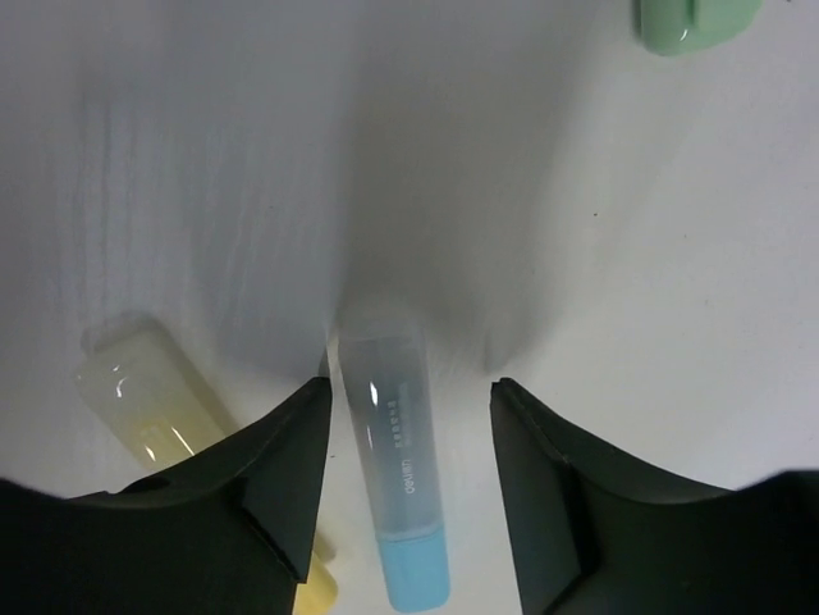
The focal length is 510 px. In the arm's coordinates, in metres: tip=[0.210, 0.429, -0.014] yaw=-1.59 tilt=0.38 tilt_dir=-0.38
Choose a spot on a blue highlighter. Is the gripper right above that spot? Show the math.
Blue highlighter: pixel (381, 358)
Where the gripper would land: (406, 375)
Gap right in the image ≈ -0.007 m
Gap up in the image ≈ 0.007 m
Image right, in the arm's axes = (cos(yaw), sin(yaw)) = (cos(-1.59), sin(-1.59)) = (-0.019, -1.000)
Image up, in the arm's axes = (-sin(yaw), cos(yaw)) = (1.000, -0.019)
Move = gap right × image right + gap up × image up = -0.007 × (-0.019, -1.000) + 0.007 × (1.000, -0.019) = (0.007, 0.007) m
Target = tip + move = (0.210, 0.429) + (0.007, 0.007) = (0.217, 0.436) m
Distance to move = √(0.007² + 0.007²) = 0.010 m
Lined up (within 0.02 m)? 0.010 < 0.02, so yes
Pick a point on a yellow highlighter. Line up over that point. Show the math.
Yellow highlighter: pixel (137, 381)
Where the gripper would land: (406, 375)
Gap right in the image ≈ -0.076 m
Gap up in the image ≈ 0.007 m
Image right, in the arm's axes = (cos(yaw), sin(yaw)) = (cos(-1.59), sin(-1.59)) = (-0.019, -1.000)
Image up, in the arm's axes = (-sin(yaw), cos(yaw)) = (1.000, -0.019)
Move = gap right × image right + gap up × image up = -0.076 × (-0.019, -1.000) + 0.007 × (1.000, -0.019) = (0.008, 0.076) m
Target = tip + move = (0.210, 0.429) + (0.008, 0.076) = (0.218, 0.505) m
Distance to move = √(0.008² + 0.076²) = 0.076 m
Lined up before the move (within 0.02 m)? 0.076 ≥ 0.02, so no
